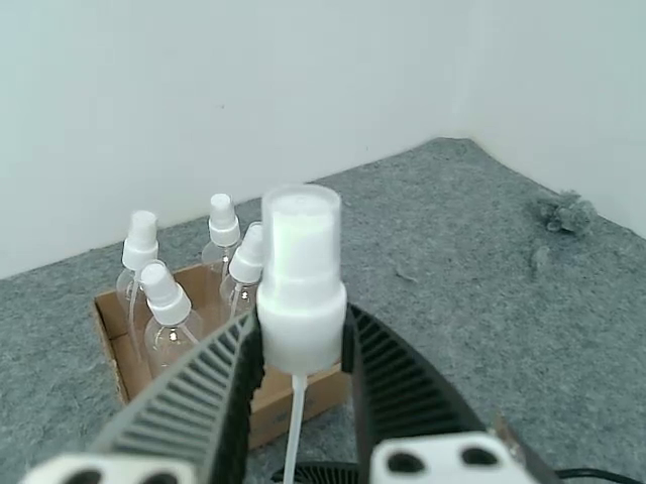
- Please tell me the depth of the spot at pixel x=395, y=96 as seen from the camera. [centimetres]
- 66.1 cm
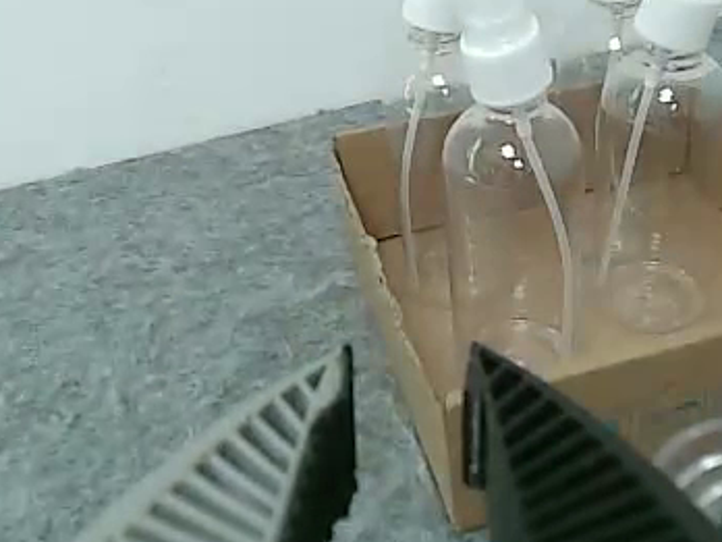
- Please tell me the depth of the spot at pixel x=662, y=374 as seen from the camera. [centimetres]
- 25.3 cm
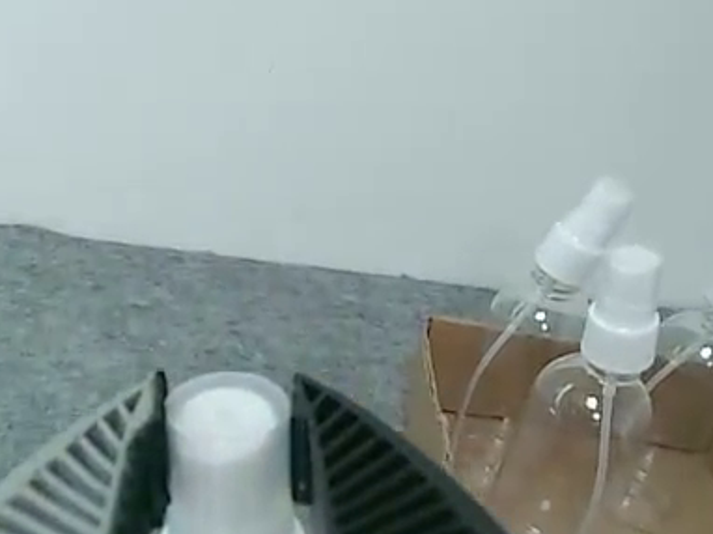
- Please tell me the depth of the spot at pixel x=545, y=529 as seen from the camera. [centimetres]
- 36.2 cm
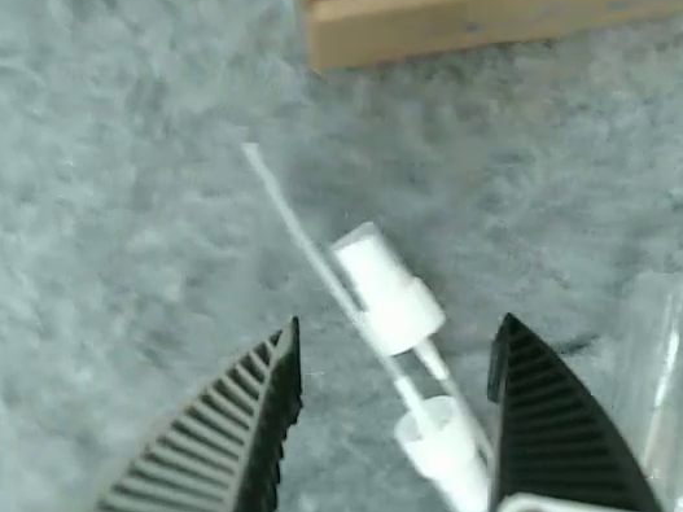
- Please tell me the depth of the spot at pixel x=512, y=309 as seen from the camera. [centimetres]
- 20.5 cm
